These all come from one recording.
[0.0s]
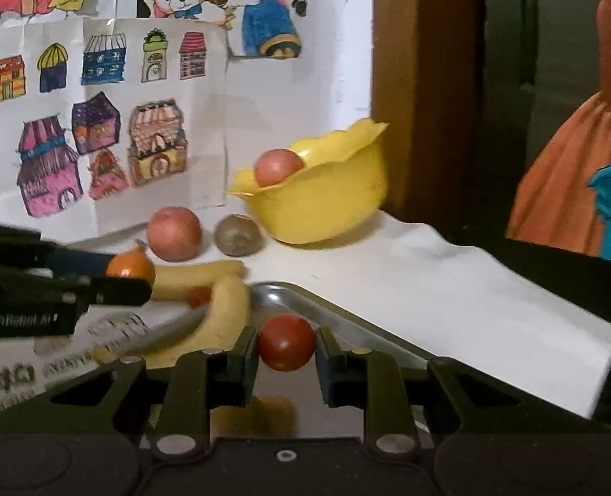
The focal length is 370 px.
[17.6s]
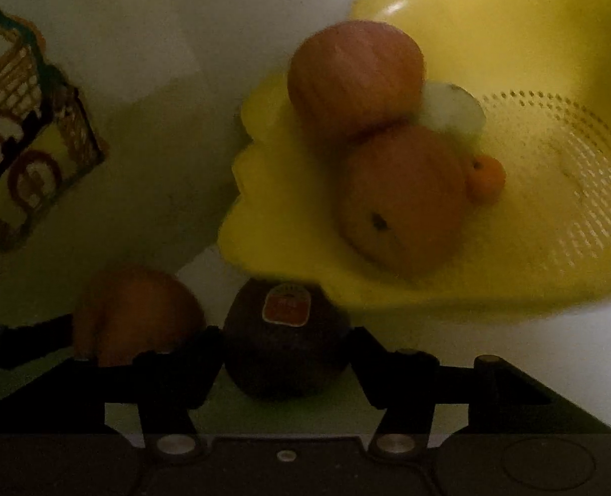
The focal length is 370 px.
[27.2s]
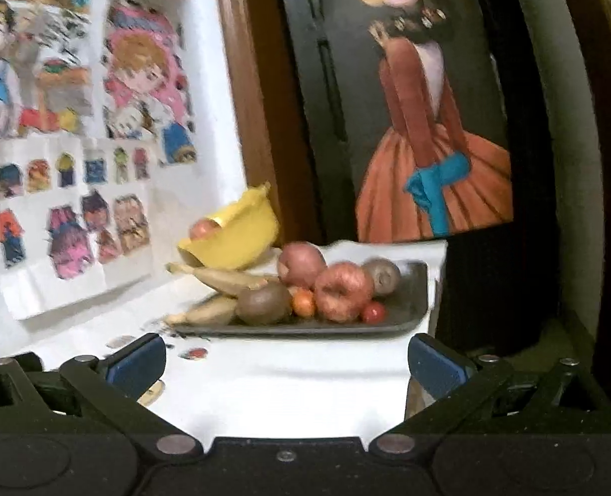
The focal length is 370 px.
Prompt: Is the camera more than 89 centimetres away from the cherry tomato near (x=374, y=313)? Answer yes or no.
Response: No.

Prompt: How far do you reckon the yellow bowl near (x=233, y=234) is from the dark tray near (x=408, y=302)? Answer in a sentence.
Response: The segment joining the yellow bowl near (x=233, y=234) and the dark tray near (x=408, y=302) has a length of 35.6 centimetres.

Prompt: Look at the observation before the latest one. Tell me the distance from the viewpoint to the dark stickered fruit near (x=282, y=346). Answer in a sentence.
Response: Looking through the camera, the dark stickered fruit near (x=282, y=346) is about 11.7 centimetres away.

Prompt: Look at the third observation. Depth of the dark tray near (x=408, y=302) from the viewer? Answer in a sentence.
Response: Measured from the camera, the dark tray near (x=408, y=302) is 41.0 centimetres away.

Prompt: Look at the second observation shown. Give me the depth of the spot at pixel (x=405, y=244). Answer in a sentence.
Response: The camera is separated from the spot at pixel (x=405, y=244) by 16.0 centimetres.

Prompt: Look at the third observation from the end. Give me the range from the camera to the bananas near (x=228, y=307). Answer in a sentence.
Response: Looking through the camera, the bananas near (x=228, y=307) is about 29.9 centimetres away.

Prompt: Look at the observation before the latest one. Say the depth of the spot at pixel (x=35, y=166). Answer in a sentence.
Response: From the lens, the spot at pixel (x=35, y=166) is about 13.4 centimetres away.

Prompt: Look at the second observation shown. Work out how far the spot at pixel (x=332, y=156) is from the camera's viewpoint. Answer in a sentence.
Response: The camera is separated from the spot at pixel (x=332, y=156) by 18.4 centimetres.

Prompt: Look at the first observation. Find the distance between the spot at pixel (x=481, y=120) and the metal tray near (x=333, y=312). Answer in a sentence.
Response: The metal tray near (x=333, y=312) lies at a distance from the spot at pixel (x=481, y=120) of about 54.2 centimetres.

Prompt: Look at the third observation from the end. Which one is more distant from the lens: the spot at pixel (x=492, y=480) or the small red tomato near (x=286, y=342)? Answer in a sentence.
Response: Of the spot at pixel (x=492, y=480) and the small red tomato near (x=286, y=342), the more distant from the viewpoint is the small red tomato near (x=286, y=342).

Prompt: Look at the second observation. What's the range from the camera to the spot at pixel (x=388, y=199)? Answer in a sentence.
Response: The range from the camera to the spot at pixel (x=388, y=199) is 15.5 centimetres.

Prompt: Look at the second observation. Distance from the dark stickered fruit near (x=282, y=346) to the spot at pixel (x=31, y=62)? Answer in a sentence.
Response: A straight line from the spot at pixel (x=31, y=62) to the dark stickered fruit near (x=282, y=346) would be 15.2 centimetres long.

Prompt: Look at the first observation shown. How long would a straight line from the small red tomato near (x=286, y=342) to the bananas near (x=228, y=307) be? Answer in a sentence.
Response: Taking depth into account, the small red tomato near (x=286, y=342) and the bananas near (x=228, y=307) are 17.7 centimetres apart.

